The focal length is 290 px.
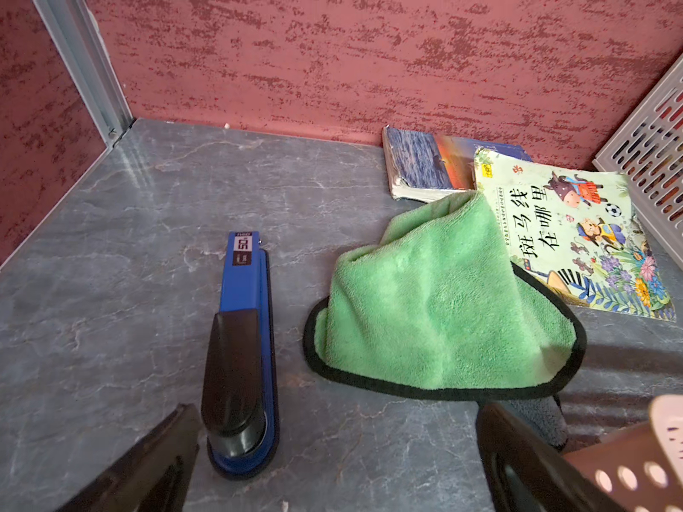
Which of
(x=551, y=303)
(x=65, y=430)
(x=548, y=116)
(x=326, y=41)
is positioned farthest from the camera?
(x=548, y=116)

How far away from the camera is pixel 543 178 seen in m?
0.339

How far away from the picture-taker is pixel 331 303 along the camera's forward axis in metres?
0.227

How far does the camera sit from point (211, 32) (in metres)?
0.338

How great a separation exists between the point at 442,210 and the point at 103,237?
0.308 metres

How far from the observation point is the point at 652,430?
0.436 feet

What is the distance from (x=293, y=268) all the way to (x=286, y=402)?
0.346 ft

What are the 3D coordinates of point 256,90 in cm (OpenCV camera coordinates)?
(-11.5, -20.9, 38.5)

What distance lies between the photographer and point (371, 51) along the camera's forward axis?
0.351 m

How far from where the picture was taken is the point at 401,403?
0.206 meters

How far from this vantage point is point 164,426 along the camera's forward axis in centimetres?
7.8

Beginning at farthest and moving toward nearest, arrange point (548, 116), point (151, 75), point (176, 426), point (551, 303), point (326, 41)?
point (548, 116), point (151, 75), point (326, 41), point (551, 303), point (176, 426)

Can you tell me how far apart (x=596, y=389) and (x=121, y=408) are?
345 millimetres

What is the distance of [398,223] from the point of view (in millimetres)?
277

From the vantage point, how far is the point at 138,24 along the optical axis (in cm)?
33.1

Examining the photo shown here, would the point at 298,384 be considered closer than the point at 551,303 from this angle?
Yes

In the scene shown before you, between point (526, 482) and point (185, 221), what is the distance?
299 mm

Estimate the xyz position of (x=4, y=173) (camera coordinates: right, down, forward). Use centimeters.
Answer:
(-32.8, -7.5, 27.3)

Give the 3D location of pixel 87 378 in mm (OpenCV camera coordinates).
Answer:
(-167, 76, 186)

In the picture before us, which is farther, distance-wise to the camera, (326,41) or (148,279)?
(326,41)

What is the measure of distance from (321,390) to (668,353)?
308 mm

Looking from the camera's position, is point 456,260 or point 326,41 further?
point 326,41

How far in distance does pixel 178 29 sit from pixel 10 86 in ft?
0.568
